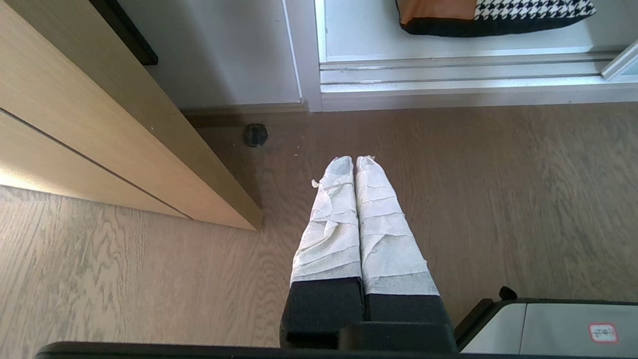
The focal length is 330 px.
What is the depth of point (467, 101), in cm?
81.8
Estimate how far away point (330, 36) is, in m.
0.833
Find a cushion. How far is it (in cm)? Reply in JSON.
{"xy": [493, 17], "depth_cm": 72.8}
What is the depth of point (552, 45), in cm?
80.0
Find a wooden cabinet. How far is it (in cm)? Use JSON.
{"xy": [100, 129], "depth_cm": 31.4}
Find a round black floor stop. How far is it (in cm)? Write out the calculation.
Pixel: (254, 134)
Edges: (242, 135), (267, 135)
Size in the image = 267 - 242 = 25 px
True size ≈ 6.4 cm
Distance = focal length · true size / size in the image = 330 · 6.4 / 25 = 84.5 cm
